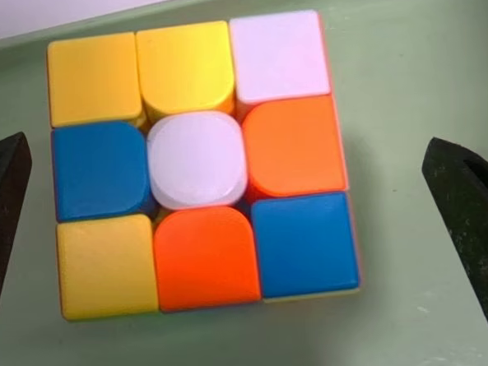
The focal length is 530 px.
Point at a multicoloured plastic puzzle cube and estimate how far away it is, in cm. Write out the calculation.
Position in the image: (203, 210)
Edges: (55, 181), (342, 149)
Span in the image = √((342 - 55)² + (181 - 149)²) = 289 px
Physical span ≈ 5.5 cm
Depth = focal length × physical span / span in the image = 530 × 5.5 / 289 = 10.1 cm
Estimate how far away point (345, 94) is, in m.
0.162
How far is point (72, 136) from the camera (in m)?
0.104
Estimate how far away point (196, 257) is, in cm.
9.8
